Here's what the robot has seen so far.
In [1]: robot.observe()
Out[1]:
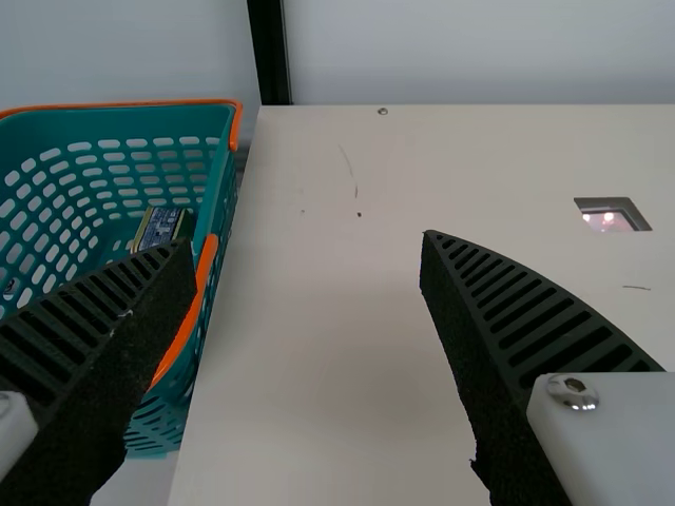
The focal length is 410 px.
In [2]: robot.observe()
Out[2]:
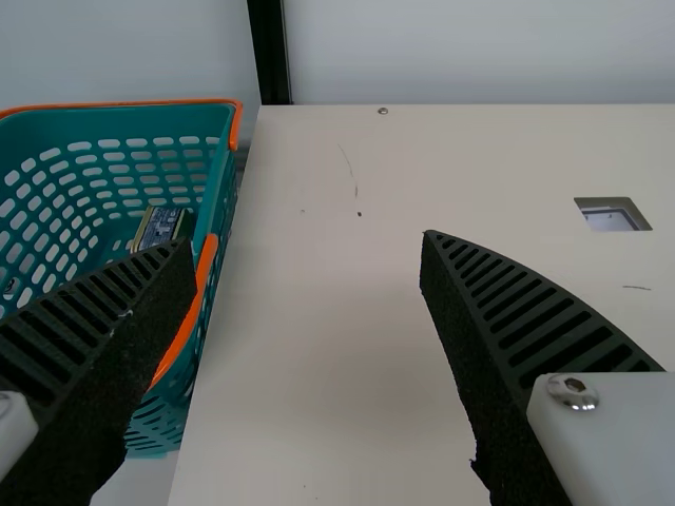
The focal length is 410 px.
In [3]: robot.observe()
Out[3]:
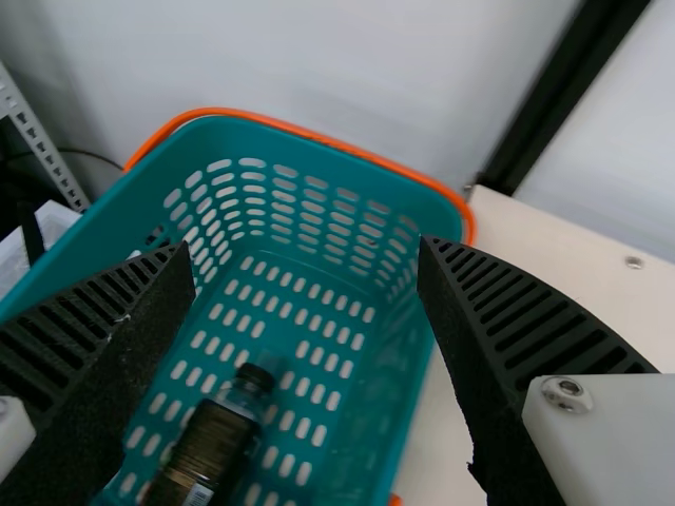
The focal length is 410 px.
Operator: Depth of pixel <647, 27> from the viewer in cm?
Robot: about 32.8cm
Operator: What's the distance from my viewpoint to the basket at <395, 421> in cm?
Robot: about 24.3cm
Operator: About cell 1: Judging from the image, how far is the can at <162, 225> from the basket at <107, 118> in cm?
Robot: about 13.9cm
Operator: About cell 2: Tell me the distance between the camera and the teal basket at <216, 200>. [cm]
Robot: about 34.0cm
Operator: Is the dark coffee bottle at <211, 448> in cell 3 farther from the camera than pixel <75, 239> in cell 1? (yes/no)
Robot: no
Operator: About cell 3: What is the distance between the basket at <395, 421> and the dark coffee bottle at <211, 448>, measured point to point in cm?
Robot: about 18.6cm
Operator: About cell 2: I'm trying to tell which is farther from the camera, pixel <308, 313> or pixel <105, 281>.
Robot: pixel <308, 313>
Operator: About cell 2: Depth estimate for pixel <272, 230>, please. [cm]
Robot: about 41.5cm
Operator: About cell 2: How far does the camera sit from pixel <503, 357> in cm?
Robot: about 8.2cm
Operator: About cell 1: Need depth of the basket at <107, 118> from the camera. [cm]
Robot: about 47.8cm
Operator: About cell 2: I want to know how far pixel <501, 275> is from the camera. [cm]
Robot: about 10.3cm
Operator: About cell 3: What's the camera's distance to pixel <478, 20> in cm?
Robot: about 36.2cm
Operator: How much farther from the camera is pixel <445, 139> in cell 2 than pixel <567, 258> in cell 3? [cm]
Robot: 11.8cm
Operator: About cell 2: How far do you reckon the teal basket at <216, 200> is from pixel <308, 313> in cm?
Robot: about 12.1cm
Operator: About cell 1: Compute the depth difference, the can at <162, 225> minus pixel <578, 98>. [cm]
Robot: about -9.8cm
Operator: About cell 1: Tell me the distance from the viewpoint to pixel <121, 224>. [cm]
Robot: about 55.7cm
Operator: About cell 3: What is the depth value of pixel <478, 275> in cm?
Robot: about 10.9cm
